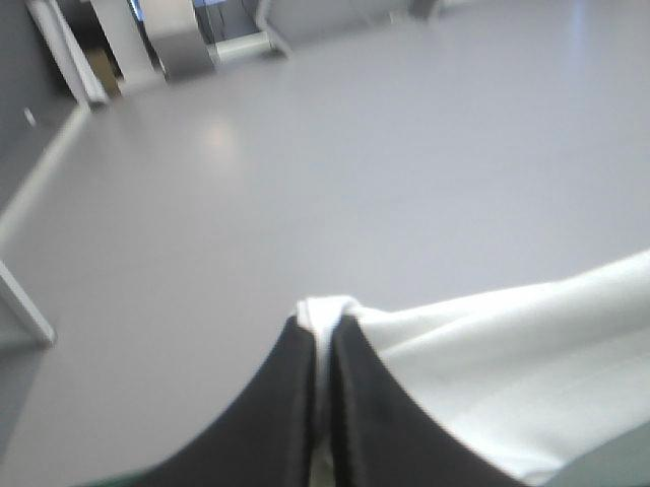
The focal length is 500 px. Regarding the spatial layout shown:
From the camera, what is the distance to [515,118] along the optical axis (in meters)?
2.82

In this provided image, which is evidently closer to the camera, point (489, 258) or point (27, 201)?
point (489, 258)

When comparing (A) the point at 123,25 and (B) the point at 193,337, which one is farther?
(A) the point at 123,25

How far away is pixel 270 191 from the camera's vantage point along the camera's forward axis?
2719 millimetres

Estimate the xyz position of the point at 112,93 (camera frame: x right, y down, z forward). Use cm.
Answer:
(-208.2, -124.7, 505.0)

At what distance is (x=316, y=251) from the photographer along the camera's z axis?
2193 mm

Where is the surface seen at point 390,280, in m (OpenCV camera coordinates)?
(0.267, 0.240, 1.931)

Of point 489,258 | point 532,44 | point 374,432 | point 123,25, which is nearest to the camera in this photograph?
point 374,432

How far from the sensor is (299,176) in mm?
2789

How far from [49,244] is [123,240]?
47.1 cm

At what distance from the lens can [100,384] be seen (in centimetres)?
183.6

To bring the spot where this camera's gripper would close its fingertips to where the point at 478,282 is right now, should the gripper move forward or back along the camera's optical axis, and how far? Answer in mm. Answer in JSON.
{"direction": "forward", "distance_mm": 1698}

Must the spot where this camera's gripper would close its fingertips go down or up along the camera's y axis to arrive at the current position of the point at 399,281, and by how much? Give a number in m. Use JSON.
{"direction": "down", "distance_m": 0.210}

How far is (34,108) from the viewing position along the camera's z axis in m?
4.28

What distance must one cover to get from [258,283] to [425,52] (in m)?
2.76

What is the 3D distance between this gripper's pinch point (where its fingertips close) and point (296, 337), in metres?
0.02

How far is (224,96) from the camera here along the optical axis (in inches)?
166.00

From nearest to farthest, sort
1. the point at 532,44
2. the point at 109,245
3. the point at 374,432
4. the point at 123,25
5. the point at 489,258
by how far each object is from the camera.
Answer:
the point at 374,432 → the point at 489,258 → the point at 109,245 → the point at 532,44 → the point at 123,25

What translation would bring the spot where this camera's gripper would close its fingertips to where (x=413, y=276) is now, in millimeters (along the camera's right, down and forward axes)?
(353, 191, 1797)

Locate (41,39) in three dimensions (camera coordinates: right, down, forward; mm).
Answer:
(-2597, -1671, 4713)

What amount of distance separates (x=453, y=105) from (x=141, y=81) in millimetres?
3427

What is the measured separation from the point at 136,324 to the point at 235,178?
3.699ft

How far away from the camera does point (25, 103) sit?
414.6 cm

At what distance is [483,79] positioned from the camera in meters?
3.35

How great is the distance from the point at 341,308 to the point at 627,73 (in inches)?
138.25

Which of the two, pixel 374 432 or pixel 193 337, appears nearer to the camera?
pixel 374 432

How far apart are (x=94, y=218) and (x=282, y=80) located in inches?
80.22
